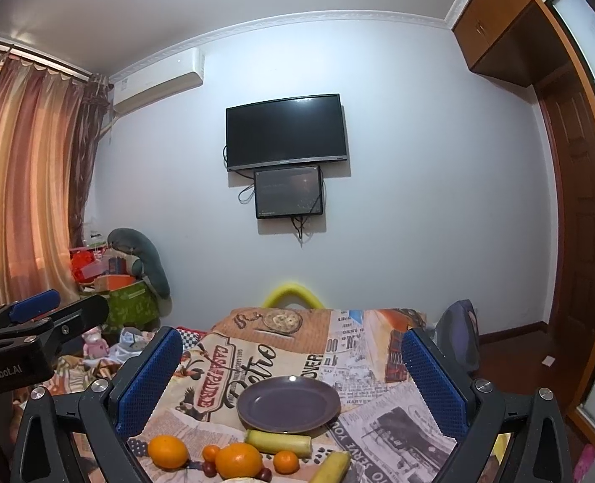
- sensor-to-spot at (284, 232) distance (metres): 1.57
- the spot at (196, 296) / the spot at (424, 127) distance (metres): 1.89
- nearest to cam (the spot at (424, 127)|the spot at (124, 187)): spot at (424, 127)
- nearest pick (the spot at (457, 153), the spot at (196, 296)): spot at (457, 153)
